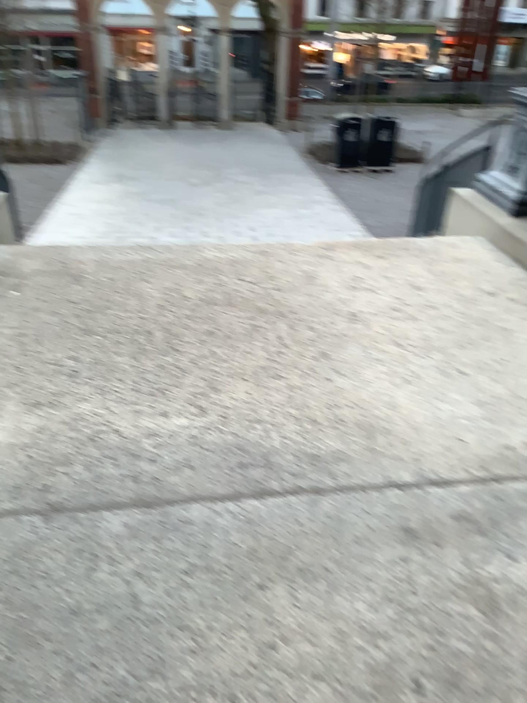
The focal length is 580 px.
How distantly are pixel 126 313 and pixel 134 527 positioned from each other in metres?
1.49

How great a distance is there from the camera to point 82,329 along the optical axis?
9.53 ft

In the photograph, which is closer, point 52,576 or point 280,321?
point 52,576

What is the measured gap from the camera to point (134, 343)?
2799 mm

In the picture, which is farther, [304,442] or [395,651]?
[304,442]

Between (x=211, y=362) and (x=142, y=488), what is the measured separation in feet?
2.73

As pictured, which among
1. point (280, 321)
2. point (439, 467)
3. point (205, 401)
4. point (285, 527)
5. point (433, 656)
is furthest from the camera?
point (280, 321)

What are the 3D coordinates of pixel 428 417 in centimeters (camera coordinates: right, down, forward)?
(67, 30, 233)

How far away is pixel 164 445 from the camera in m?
2.16

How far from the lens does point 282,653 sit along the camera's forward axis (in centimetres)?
149

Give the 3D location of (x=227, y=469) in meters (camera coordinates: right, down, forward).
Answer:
(-0.12, 0.44, 2.05)

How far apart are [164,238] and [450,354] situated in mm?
2139

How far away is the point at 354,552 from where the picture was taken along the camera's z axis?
1.76m

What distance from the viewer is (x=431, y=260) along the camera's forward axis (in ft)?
12.5

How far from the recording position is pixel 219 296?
10.8ft

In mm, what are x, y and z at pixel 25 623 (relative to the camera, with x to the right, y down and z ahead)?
(-629, 739, 1537)

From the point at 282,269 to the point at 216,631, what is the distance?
2457mm

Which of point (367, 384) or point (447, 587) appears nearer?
point (447, 587)

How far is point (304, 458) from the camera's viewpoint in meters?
2.11

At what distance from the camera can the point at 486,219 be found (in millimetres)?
4348

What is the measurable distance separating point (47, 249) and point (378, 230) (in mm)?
2381

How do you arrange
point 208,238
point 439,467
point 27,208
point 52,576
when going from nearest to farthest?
point 52,576, point 439,467, point 208,238, point 27,208

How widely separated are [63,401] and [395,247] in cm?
252
